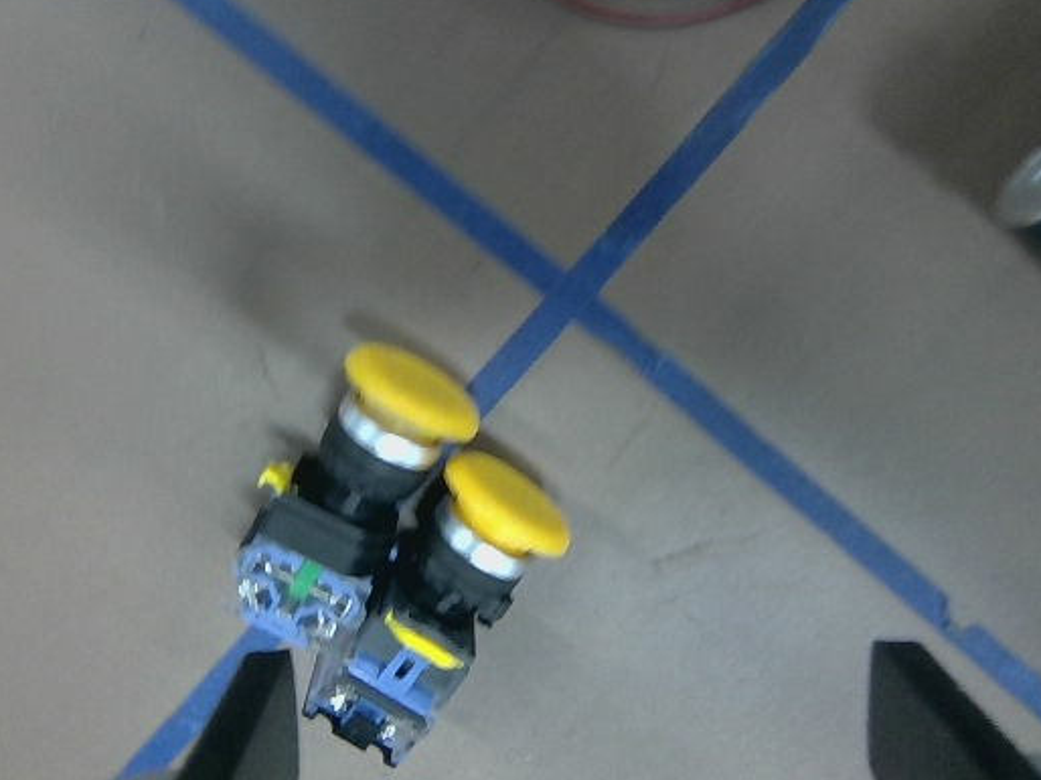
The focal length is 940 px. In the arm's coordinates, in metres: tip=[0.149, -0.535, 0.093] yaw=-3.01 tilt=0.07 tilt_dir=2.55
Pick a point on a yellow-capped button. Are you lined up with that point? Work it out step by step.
Yellow-capped button: pixel (499, 503)
Where the gripper would land: (532, 494)
Gap right in the image ≈ -0.009 m
Gap up in the image ≈ 0.001 m
Image right, in the arm's axes = (cos(yaw), sin(yaw)) = (cos(-3.01), sin(-3.01)) = (-0.991, -0.131)
Image up, in the arm's axes = (-sin(yaw), cos(yaw)) = (0.131, -0.991)
Move = gap right × image right + gap up × image up = -0.009 × (-0.991, -0.131) + 0.001 × (0.131, -0.991) = (0.009, 0.000) m
New position = tip + move = (0.149, -0.535) + (0.009, 0.000) = (0.158, -0.535) m
Distance to move = √(0.009² + 0.000²) = 0.009 m
Lined up (within 0.02 m)? 0.009 < 0.02, so yes
